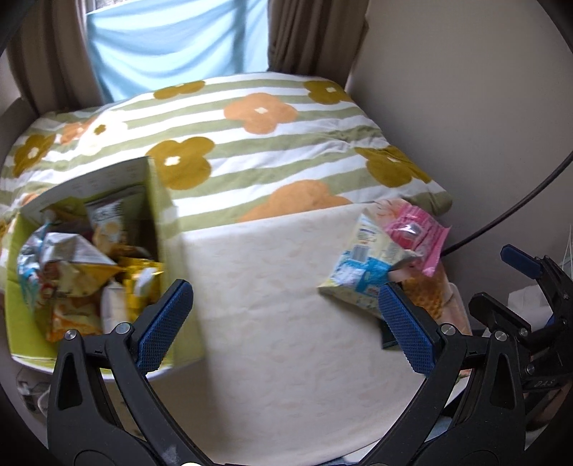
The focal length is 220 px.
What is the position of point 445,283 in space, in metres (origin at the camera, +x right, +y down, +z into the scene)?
(0.274, 0.110, 0.295)

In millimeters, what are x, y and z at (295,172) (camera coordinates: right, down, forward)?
(27, -139, 646)

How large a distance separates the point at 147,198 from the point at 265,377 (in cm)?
29.3

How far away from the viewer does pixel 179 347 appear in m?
0.167

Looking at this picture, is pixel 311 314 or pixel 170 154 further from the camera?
pixel 170 154

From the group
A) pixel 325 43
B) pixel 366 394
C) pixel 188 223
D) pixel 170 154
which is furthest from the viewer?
pixel 325 43

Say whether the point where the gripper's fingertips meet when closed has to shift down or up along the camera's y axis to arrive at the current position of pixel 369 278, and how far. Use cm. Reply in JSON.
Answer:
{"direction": "down", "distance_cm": 4.0}

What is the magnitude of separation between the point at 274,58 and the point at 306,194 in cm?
96.3

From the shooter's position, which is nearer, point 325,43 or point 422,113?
point 422,113

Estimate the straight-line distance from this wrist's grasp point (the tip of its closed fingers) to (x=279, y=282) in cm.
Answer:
17.9

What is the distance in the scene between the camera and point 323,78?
1.065 metres

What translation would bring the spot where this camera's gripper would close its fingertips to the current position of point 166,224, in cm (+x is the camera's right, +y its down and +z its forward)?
(-13.4, -3.0, 9.1)

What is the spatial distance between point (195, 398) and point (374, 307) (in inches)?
10.74

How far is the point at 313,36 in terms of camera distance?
91.1 centimetres

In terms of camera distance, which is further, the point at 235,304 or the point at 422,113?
the point at 422,113

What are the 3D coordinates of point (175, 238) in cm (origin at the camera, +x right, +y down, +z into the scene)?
(-14.5, 2.5, 26.2)

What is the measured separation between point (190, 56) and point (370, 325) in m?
1.484

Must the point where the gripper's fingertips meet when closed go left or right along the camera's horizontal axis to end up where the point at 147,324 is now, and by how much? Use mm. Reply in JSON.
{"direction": "left", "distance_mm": 54}

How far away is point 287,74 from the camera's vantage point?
3.303 ft

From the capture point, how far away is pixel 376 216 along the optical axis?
383mm

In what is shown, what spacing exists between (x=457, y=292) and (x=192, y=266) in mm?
430

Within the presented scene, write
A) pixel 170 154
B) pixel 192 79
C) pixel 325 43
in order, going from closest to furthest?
pixel 170 154, pixel 325 43, pixel 192 79

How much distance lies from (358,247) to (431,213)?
45.3cm

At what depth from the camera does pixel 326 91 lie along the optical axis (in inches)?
37.27

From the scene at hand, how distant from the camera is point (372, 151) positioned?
2.356 ft

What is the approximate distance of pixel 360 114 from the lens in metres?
0.860

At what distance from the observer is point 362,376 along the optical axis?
23.8cm
